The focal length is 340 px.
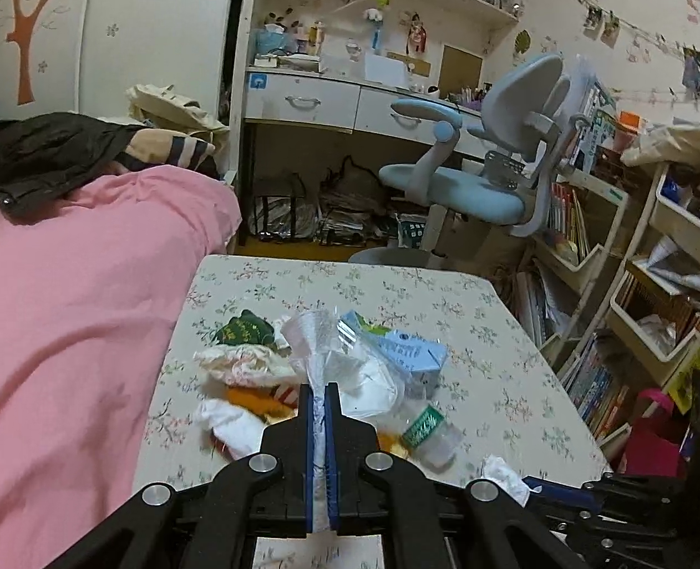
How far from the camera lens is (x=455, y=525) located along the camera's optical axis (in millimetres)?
63

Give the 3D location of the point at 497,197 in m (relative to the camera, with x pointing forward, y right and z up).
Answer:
(0.784, 0.373, 0.220)

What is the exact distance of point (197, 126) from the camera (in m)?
0.901

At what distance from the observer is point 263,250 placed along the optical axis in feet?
4.920

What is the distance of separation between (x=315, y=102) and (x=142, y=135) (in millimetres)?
689

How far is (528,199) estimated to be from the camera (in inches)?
32.80

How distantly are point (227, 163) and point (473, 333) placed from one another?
0.996 metres

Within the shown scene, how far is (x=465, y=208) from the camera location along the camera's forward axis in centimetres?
79.0

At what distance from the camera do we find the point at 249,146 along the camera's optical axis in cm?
128.8

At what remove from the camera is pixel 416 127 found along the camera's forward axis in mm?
1266

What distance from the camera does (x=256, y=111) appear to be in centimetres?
111.1

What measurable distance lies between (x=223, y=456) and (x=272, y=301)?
0.236 meters

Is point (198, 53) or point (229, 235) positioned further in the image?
point (198, 53)

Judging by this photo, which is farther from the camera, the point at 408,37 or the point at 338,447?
the point at 408,37

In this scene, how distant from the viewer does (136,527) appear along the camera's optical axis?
4.6 cm

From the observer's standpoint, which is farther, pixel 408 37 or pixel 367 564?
pixel 408 37

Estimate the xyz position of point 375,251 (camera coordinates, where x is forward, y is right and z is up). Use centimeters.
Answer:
(127.7, 9.5, 12.4)

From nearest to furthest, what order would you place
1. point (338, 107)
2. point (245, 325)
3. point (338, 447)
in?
point (338, 447), point (245, 325), point (338, 107)

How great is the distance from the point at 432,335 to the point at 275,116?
3.412 feet

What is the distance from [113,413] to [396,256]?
1115mm

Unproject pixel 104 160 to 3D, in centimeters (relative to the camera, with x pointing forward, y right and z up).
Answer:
(55.8, -51.4, 28.0)

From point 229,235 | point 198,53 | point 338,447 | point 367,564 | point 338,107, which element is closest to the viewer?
point 338,447

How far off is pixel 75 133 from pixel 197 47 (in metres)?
0.574
